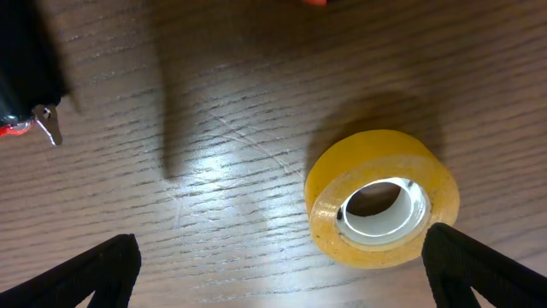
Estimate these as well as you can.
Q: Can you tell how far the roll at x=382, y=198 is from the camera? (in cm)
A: 12.1 centimetres.
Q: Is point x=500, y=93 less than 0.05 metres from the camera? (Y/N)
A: N.
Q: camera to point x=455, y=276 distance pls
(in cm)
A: 7.8 centimetres.
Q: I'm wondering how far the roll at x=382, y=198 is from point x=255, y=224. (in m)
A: 0.058 metres.
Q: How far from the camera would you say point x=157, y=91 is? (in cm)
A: 9.8 centimetres.
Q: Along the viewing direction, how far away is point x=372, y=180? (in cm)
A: 9.5 centimetres.
